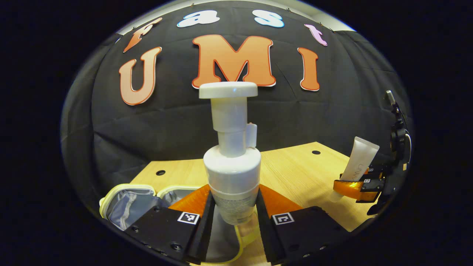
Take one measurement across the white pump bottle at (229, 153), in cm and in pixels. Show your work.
Actual size ~ 4.8 cm
Opposite edges: (204, 155), (259, 152)
Size in the image = sqrt((259 - 204)**2 + (155 - 152)**2) = 55 px
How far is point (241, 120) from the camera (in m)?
0.08
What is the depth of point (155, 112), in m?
0.46
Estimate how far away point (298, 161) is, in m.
0.50
